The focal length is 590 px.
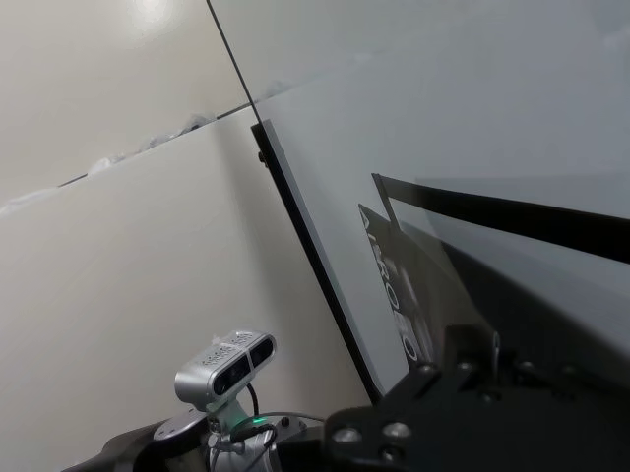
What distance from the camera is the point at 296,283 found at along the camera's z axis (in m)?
1.119

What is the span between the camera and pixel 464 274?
323mm

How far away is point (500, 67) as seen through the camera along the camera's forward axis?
0.676 feet

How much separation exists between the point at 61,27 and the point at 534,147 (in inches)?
46.40

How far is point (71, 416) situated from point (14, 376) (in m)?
0.127

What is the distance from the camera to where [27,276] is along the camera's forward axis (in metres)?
1.078

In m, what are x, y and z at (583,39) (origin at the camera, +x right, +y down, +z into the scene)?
(0.071, -0.056, 0.163)

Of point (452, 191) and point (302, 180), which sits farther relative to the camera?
point (302, 180)

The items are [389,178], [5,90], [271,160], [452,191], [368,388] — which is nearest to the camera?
[452,191]

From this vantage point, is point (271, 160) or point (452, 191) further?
point (271, 160)

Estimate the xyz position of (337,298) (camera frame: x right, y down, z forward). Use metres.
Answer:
(0.022, 0.088, 0.962)

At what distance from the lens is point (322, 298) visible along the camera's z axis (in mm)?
1130

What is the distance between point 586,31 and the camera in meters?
0.161

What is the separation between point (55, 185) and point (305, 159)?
72.9cm

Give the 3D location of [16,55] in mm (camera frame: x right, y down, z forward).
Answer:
(-593, -364, 1158)

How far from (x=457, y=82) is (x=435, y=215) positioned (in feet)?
0.333

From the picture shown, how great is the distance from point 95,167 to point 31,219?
0.148 meters

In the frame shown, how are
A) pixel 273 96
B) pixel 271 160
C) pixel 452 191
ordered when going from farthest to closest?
pixel 271 160
pixel 273 96
pixel 452 191

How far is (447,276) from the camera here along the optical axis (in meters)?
0.352

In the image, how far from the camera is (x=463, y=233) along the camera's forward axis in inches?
11.81

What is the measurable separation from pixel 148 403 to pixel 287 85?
0.784 m

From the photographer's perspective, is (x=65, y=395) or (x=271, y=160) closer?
(x=271, y=160)

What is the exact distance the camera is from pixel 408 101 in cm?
29.8
